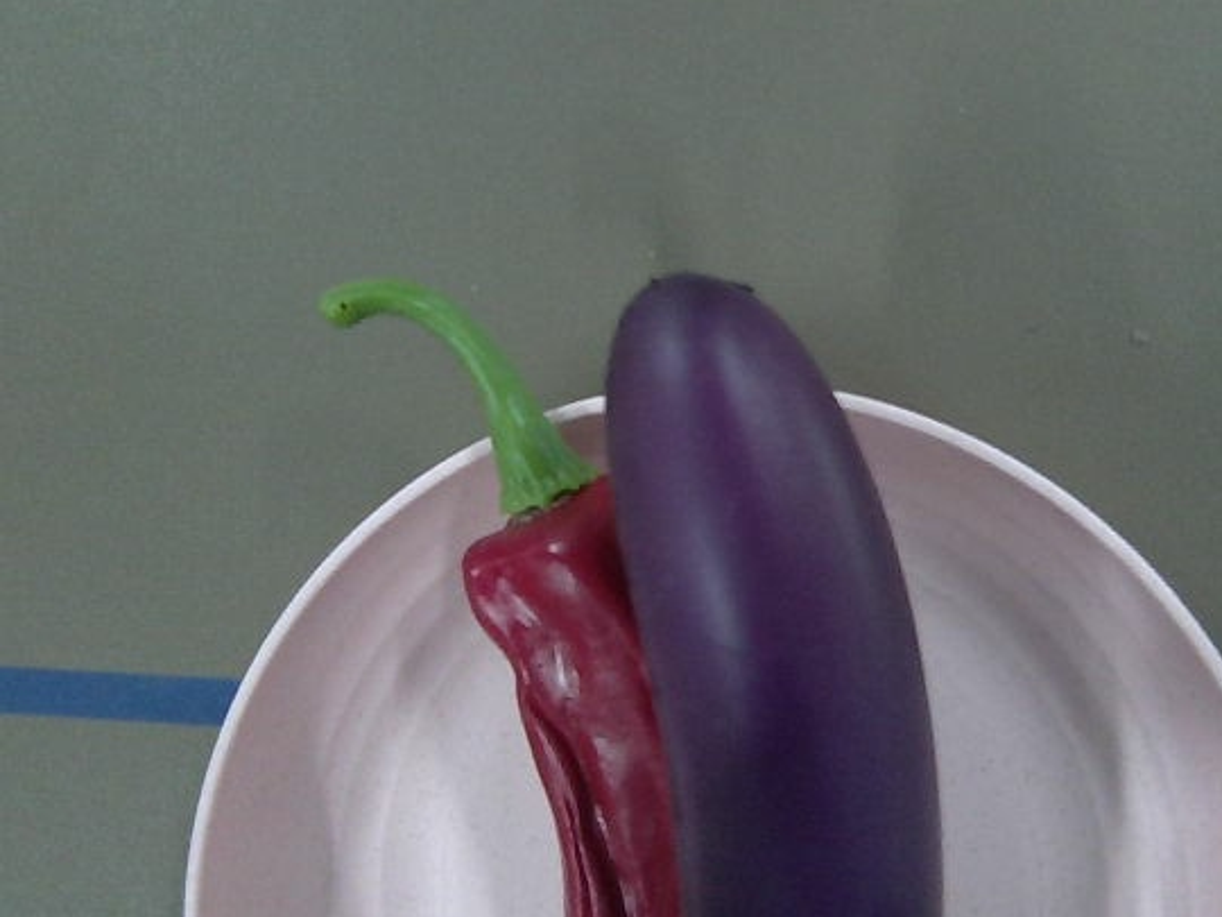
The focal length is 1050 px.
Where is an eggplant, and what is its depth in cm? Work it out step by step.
Pixel: (766, 580)
Opposite edges: (644, 648), (907, 605)
Size in the image = √((907 - 644)² + (648 - 605)²) = 266 px
Real size ≈ 4.0 cm
Depth = focal length · real size / size in the image = 1050 · 4.0 / 266 = 15.8 cm
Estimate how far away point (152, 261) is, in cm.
22.9
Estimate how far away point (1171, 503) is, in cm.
20.8
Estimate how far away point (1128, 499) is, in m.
0.209
